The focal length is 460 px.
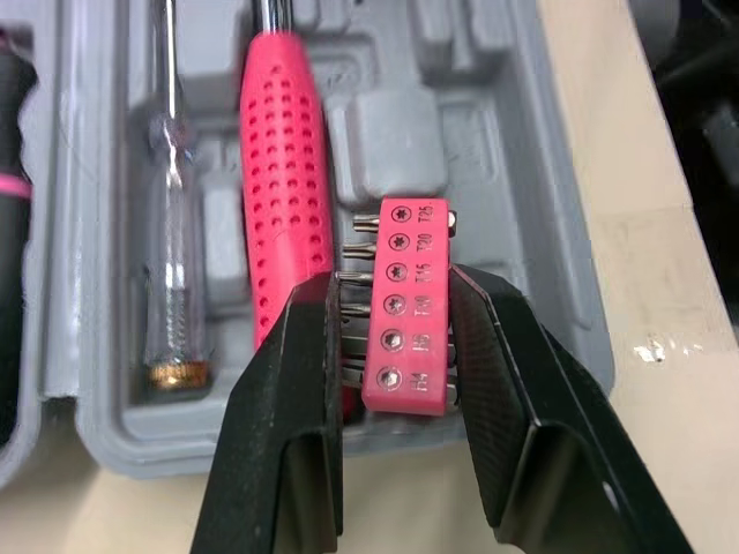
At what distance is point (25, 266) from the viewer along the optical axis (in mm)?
103

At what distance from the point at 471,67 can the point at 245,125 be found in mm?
65

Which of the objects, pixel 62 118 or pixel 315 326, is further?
pixel 62 118

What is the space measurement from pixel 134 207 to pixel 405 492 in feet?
0.315

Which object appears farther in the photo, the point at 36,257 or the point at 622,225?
the point at 622,225

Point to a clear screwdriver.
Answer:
[174,241]

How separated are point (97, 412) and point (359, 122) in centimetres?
8.9

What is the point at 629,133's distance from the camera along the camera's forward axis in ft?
0.455

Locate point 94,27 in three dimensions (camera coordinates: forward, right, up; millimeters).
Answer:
(113, -70, 63)

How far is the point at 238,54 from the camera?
0.388 feet

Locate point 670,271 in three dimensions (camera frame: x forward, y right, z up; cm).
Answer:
(13.0, 8.7, 0.1)

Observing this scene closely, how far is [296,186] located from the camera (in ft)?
0.361

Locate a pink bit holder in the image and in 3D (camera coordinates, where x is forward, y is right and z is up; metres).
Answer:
(408, 312), at (0.092, 0.008, -0.007)

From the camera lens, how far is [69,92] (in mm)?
111

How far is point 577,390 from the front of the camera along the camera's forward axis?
2.39 inches

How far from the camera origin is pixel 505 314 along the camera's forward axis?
7.2cm

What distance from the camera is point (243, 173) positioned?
113 millimetres

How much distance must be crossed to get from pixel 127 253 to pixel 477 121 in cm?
9.8

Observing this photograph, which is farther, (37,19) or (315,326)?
(37,19)
